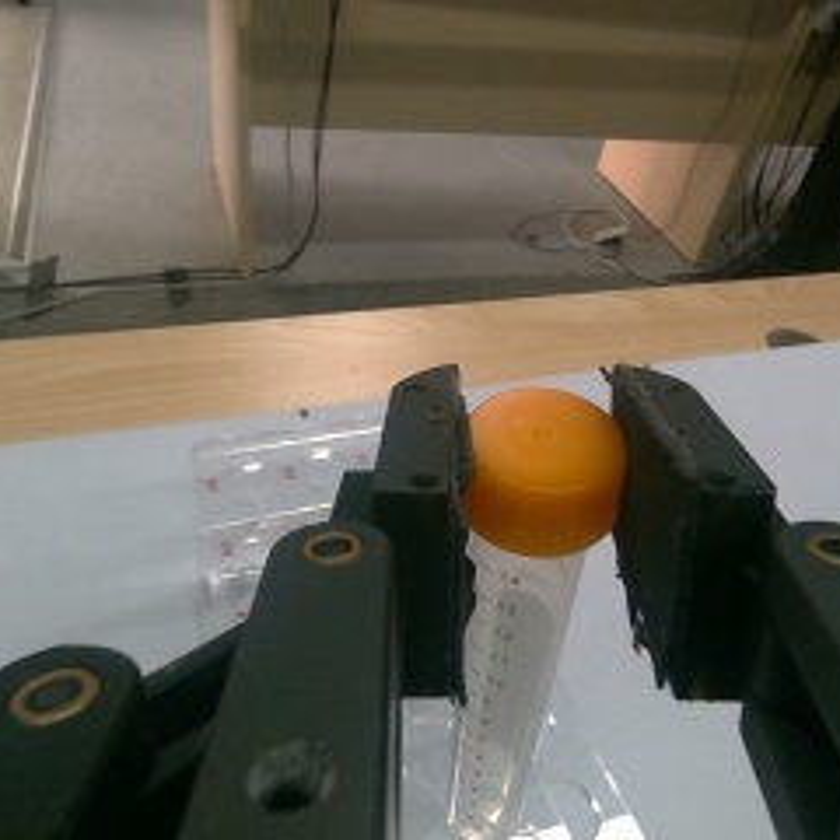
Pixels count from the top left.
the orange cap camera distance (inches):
3.8
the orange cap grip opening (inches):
0.7
